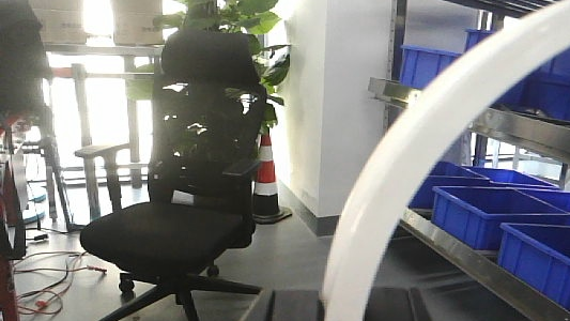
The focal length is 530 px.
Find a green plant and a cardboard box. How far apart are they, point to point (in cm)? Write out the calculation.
Green plant: pixel (217, 6), depth ≈ 281.4 cm
Cardboard box: pixel (134, 28), depth ≈ 275.2 cm
Difference across the image ≈ 43.9 cm
Depth difference = 281.4 − 275.2 = 6.2 cm
Total distance = √(difference across the image² + depth difference²) = √(43.9² + 6.2²) = 44.3 cm
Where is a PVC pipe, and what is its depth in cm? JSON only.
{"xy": [511, 52], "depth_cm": 8.0}
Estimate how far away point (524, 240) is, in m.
1.740
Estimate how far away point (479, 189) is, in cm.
225.6
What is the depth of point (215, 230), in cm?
190.6
